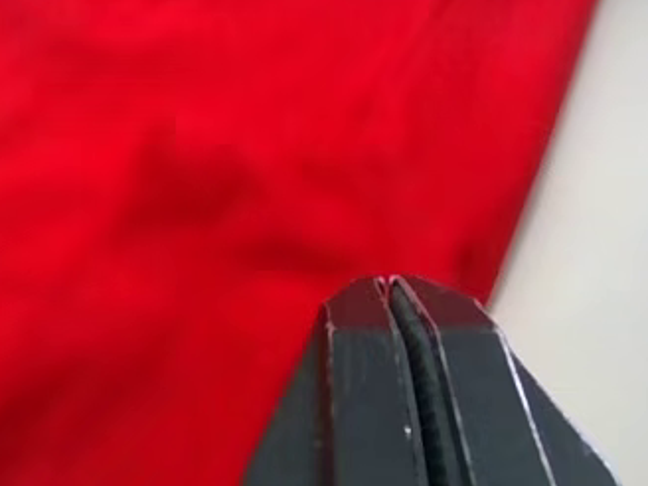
Query: How far from the camera would you say the spot at pixel (32, 409) is?
Result: 14.0 cm
Query: Estimate how far from the lens the spot at pixel (564, 473) is.
Result: 6.2 cm
Query: Please compute the straight-line distance between the spot at pixel (564, 473) and the spot at pixel (58, 143).
Result: 15.9 cm
